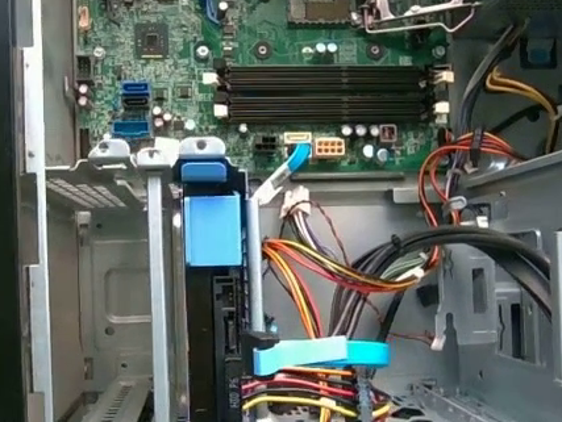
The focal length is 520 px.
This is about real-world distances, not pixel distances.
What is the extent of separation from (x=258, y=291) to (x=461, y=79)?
0.253m

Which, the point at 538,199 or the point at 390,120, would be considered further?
the point at 390,120

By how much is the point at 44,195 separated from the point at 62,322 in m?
0.133

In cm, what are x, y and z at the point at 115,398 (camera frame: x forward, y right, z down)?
(28.1, -9.4, 10.7)

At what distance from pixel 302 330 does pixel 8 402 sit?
0.714 ft

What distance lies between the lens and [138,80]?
1.092ft

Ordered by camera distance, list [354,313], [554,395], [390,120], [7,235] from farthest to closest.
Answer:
[390,120] > [354,313] > [554,395] > [7,235]

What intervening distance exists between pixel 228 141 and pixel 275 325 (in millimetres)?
126

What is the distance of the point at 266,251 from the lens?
30.1 centimetres

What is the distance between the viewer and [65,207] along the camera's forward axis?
30.0cm

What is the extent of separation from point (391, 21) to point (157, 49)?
0.513 ft

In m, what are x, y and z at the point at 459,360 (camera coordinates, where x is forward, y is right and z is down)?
(0.351, 0.119, 0.101)

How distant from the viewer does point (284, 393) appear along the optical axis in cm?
19.1

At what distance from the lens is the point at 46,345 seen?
0.566 ft

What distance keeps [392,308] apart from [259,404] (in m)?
0.189

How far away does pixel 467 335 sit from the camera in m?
0.311

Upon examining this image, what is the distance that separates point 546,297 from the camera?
24.3cm

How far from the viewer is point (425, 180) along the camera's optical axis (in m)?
0.370

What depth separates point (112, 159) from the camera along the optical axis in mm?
196

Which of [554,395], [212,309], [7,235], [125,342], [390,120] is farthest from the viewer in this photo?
[390,120]

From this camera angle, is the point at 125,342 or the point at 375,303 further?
the point at 375,303

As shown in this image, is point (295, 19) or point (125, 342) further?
point (295, 19)

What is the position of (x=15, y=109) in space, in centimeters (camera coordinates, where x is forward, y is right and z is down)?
(17.3, -9.1, -3.5)
